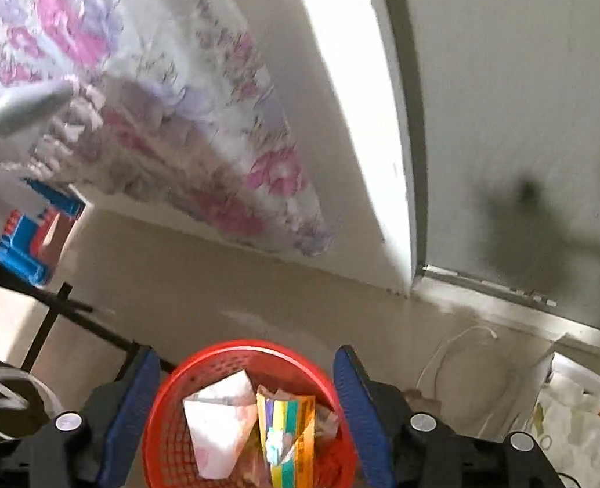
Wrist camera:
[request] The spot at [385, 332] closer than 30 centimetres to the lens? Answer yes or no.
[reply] no
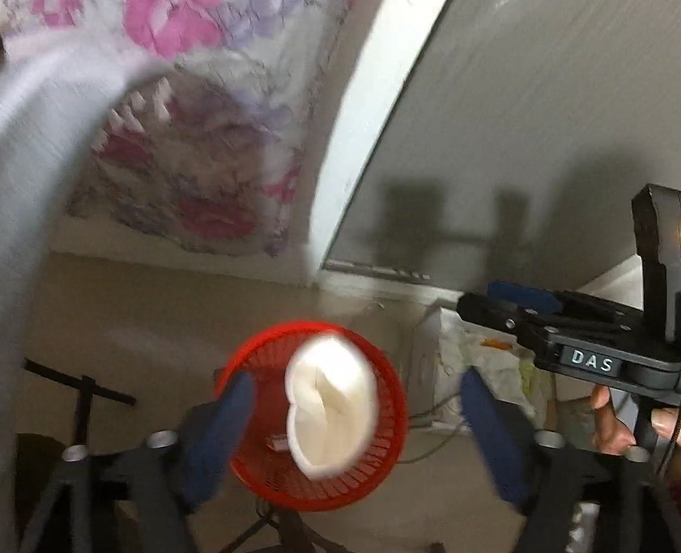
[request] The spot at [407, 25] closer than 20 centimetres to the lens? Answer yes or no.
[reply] no
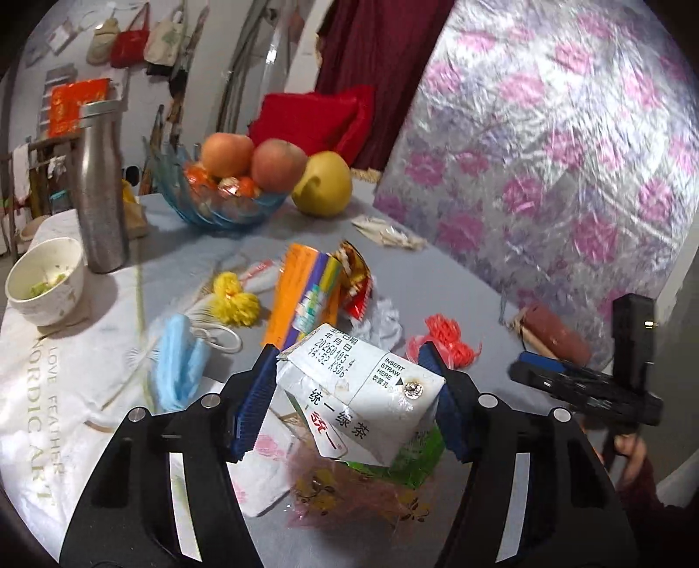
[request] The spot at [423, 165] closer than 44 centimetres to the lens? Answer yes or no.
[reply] no
